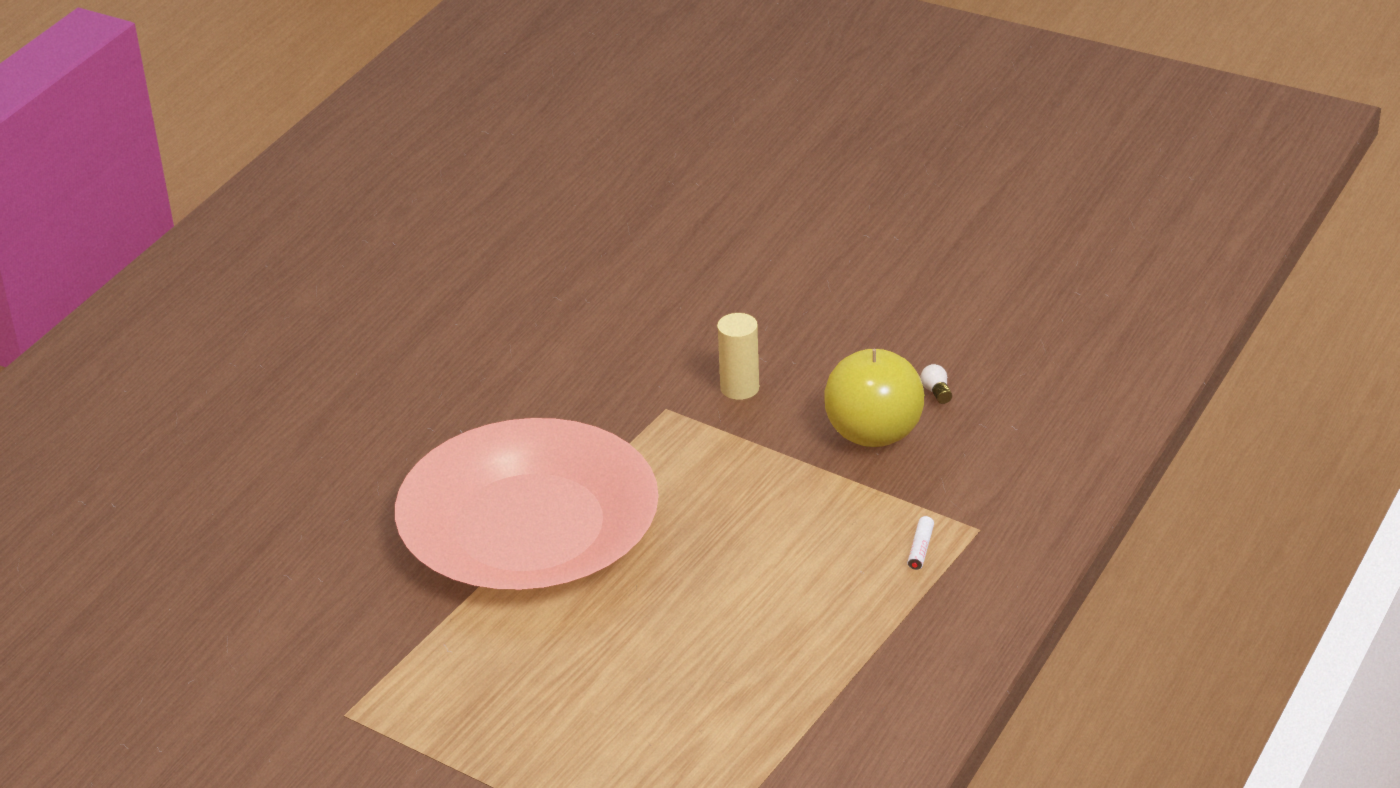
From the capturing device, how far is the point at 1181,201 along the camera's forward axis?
213.7 centimetres

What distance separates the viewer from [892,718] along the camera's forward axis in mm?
1699

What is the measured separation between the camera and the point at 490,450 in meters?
1.901

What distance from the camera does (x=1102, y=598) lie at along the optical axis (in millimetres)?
3063

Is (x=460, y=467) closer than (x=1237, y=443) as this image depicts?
Yes

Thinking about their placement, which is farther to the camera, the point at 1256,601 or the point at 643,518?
the point at 1256,601

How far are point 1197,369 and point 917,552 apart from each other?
298 millimetres

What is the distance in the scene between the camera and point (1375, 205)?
3656mm

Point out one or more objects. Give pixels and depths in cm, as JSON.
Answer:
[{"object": "battery", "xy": [920, 543], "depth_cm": 181.1}, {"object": "plate", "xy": [526, 503], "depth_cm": 187.0}]

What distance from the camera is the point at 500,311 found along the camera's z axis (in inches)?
80.97

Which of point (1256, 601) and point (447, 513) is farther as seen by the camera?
point (1256, 601)

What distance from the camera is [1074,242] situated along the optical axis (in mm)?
2099

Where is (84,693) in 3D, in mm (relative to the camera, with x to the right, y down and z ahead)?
(-398, 194, 1745)

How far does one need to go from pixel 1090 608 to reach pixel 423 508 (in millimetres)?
1364

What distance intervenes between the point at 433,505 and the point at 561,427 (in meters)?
0.111

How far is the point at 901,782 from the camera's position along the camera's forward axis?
1.655 metres

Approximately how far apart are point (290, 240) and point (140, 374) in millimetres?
193

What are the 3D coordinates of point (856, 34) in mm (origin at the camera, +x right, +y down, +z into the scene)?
(137, -314, 2359)
